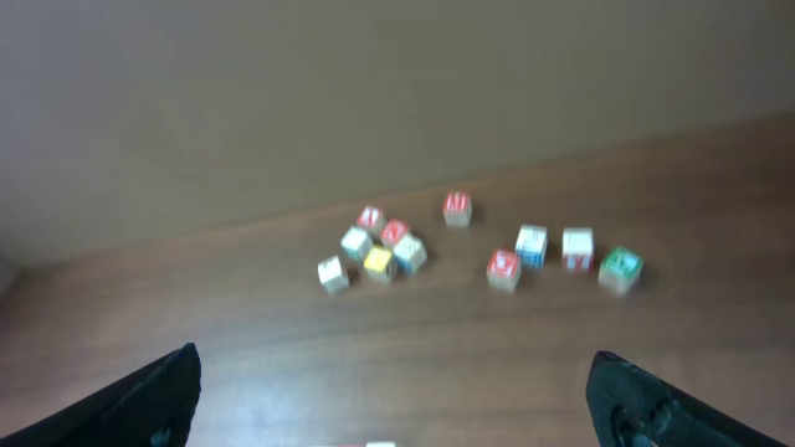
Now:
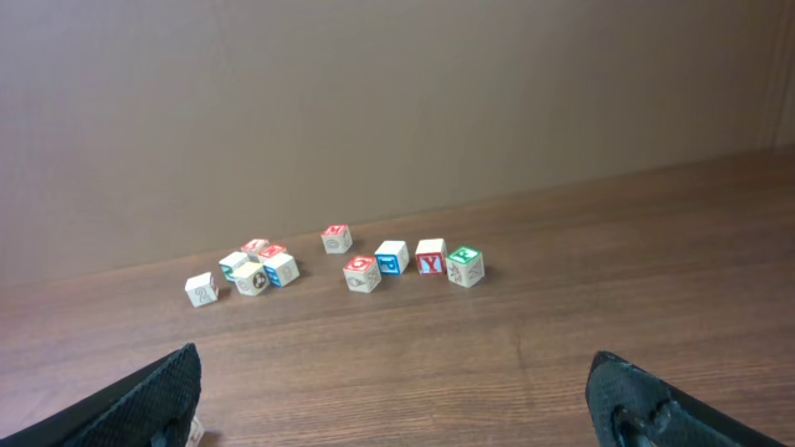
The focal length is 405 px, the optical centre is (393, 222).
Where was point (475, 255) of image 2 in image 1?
[634, 265]
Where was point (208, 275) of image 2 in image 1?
[336, 260]
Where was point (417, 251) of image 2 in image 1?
[565, 248]
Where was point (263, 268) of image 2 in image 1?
[394, 257]
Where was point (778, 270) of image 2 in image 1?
out of view
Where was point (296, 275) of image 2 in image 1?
[424, 258]
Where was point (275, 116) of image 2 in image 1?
[378, 79]
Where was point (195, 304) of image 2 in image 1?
[329, 289]
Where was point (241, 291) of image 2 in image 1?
[372, 276]
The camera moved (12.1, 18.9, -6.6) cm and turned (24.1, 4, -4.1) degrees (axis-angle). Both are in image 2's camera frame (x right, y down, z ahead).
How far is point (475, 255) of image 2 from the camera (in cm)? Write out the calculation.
Match in image 1: (634, 265)
Lens distortion: small
With the camera's turn undone = (634, 265) rotated by (-24.1, -4, 4.1) degrees = (620, 471)
Shift in y = 471 − 255 = 216 px
Pixels from centre = 471 − 222 = 249 px
Depth = (focal length × move down − pixels from centre × move ahead) / shift = (405 × 18.9 − 249 × (-6.6)) / 216 = (7654.5 − (-1643.4)) / 216 = 9297.9 / 216 = 43.0 cm
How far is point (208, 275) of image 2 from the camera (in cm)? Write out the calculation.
Match in image 1: (336, 260)
Lens distortion: small
With the camera's turn undone = (336, 260) rotated by (-24.1, -4, 4.1) degrees = (286, 446)
Shift in y = 446 − 275 = 171 px
Pixels from centre = 446 − 222 = 224 px
Depth = (focal length × move down − pixels from centre × move ahead) / shift = (405 × 18.9 − 224 × (-6.6)) / 171 = (7654.5 − (-1478.4)) / 171 = 9132.9 / 171 = 53.4 cm
